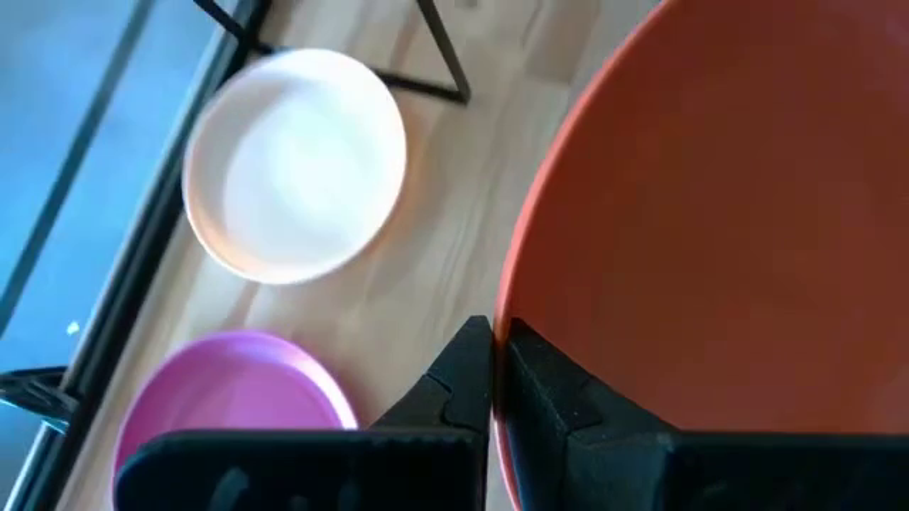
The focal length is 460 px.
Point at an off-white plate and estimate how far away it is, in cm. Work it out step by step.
Position in the image: (294, 162)
Edges: (208, 252), (380, 80)
Span in the image = √((380 − 208)² + (252 − 80)²) = 243 px
Actual span ≈ 18.8 cm
Depth = focal length × actual span ÷ span in the image = 460 × 18.8 ÷ 243 = 35.6 cm
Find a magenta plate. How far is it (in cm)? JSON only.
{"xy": [242, 382], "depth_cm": 34.6}
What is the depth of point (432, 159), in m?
0.352
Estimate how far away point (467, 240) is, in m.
0.336
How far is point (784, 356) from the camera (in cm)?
12.8
